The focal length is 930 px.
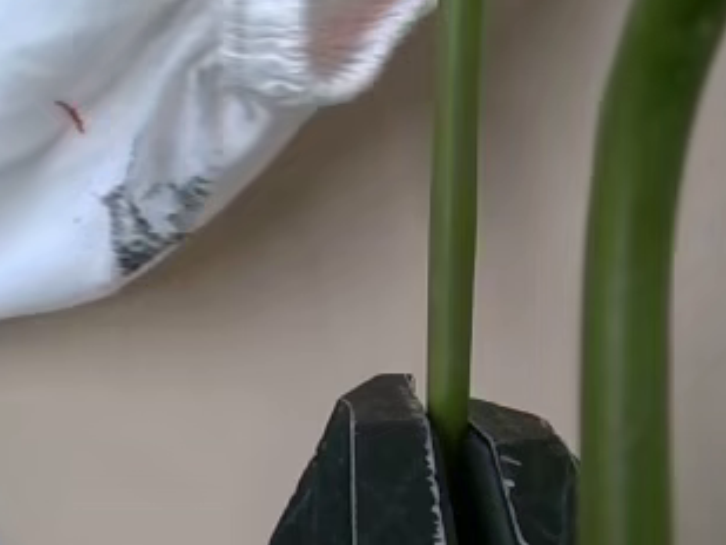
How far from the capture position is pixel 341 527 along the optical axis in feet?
0.215

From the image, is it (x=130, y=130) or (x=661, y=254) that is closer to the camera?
(x=661, y=254)

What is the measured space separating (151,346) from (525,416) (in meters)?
0.127

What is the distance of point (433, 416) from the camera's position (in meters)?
0.081

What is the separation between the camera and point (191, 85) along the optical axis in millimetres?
172

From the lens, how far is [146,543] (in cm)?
19.1

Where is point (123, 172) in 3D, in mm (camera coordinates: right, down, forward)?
(-46, -19, 180)

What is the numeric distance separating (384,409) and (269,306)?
0.108m

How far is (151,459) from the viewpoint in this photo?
0.192 metres

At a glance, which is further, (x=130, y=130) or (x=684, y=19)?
(x=130, y=130)

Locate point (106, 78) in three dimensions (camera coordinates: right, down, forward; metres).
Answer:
(-0.048, -0.037, 0.180)

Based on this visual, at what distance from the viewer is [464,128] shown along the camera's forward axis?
0.084m

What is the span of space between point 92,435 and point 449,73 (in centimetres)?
14.0

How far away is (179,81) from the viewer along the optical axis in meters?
0.172

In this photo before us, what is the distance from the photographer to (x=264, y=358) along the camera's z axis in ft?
0.602

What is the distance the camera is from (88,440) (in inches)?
7.73

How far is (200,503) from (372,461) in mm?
127

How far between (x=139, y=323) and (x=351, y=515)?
5.30 inches

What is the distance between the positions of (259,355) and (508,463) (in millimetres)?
118

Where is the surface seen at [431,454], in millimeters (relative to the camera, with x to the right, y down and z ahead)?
(5, 14, 71)
